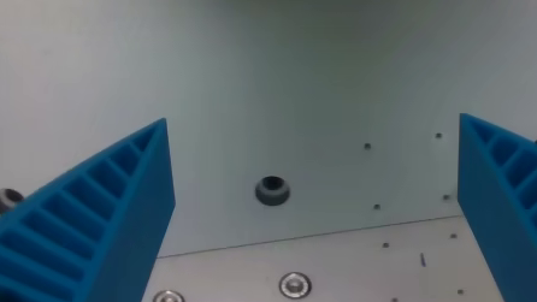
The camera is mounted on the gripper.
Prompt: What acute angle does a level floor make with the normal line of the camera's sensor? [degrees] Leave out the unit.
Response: 62

